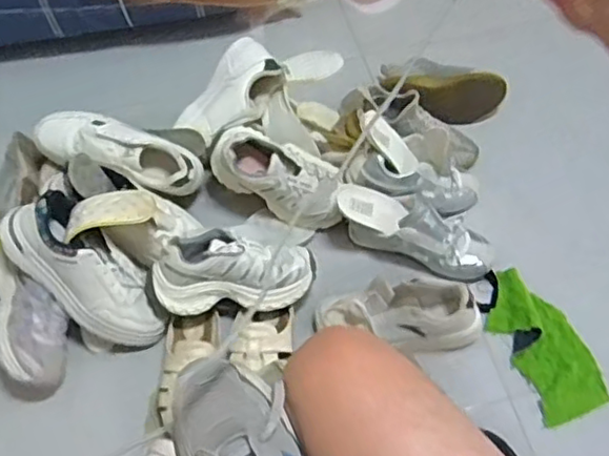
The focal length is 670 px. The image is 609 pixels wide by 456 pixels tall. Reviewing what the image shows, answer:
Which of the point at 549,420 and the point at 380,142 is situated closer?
the point at 549,420

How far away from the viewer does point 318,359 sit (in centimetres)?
58.2

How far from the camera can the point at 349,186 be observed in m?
1.148

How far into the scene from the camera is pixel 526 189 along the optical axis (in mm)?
1377

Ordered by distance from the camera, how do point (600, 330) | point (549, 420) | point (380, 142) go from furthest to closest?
point (600, 330), point (380, 142), point (549, 420)

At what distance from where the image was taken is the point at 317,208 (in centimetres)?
120.5

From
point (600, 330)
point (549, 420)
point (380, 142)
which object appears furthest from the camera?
point (600, 330)

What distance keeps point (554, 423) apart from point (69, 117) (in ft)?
3.077

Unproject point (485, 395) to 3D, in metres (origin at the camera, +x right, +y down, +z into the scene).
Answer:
(0.280, 0.260, 1.039)

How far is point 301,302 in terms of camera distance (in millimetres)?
1124

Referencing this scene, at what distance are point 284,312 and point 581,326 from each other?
68.7 centimetres

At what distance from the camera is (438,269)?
3.685 feet

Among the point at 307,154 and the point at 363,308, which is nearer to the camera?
the point at 363,308

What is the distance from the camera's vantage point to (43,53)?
1.580 meters

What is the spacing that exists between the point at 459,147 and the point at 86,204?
0.697 m

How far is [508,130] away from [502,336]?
47.3 cm

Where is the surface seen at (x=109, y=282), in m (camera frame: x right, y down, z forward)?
(-0.301, 0.084, 1.043)

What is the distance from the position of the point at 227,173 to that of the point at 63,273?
0.331 metres

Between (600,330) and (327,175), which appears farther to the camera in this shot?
(600,330)

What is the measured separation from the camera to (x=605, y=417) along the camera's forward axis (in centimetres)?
101.3

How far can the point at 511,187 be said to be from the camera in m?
1.397

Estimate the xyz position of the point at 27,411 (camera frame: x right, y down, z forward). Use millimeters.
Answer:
(-451, 299, 1101)

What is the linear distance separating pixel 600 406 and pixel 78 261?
82.2 cm
